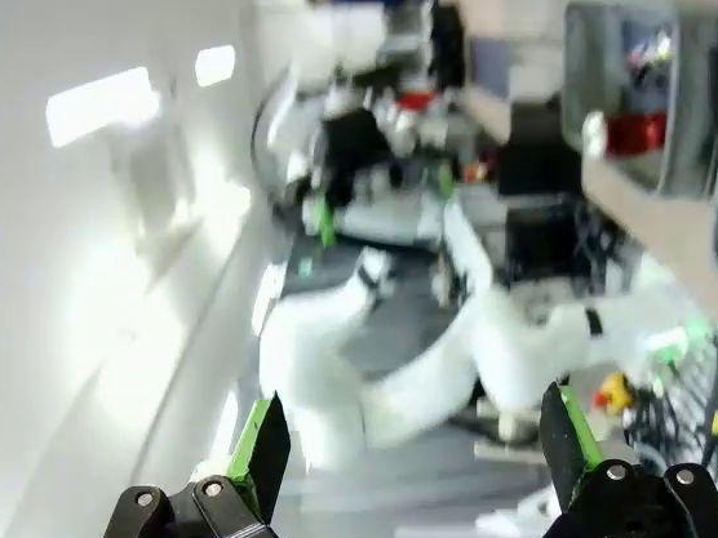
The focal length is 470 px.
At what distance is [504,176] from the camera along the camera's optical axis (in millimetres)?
1744

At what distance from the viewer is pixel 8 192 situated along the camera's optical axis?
1.463 m

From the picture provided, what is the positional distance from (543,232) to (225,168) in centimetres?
274.2

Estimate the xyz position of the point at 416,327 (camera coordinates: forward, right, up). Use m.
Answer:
(4.819, 0.588, -0.596)

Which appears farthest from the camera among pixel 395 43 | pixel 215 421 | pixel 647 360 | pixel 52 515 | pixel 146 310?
pixel 395 43

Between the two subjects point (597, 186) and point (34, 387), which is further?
point (34, 387)

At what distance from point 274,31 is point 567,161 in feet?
15.687

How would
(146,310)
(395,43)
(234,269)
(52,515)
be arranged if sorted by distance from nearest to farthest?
(52,515)
(146,310)
(234,269)
(395,43)

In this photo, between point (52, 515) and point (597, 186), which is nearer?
point (597, 186)

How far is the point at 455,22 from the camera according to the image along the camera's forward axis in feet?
6.622

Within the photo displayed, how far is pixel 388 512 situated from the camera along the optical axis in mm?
3252

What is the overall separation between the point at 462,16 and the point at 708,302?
6.293 ft

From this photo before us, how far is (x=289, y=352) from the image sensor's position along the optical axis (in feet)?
2.375

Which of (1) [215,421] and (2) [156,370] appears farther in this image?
(1) [215,421]

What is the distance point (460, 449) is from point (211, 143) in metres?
3.279

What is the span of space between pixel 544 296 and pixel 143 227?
109.12 inches

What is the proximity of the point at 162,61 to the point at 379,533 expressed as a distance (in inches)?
146.33

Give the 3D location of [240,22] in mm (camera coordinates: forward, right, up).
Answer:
(4688, -1331, 2751)

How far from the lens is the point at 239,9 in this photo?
469.2 cm

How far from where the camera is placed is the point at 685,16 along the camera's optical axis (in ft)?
1.104

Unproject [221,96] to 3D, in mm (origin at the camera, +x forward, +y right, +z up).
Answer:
(4046, -1271, 1592)

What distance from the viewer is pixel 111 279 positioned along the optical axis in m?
2.171

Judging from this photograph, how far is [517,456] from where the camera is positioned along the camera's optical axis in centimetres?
242.1
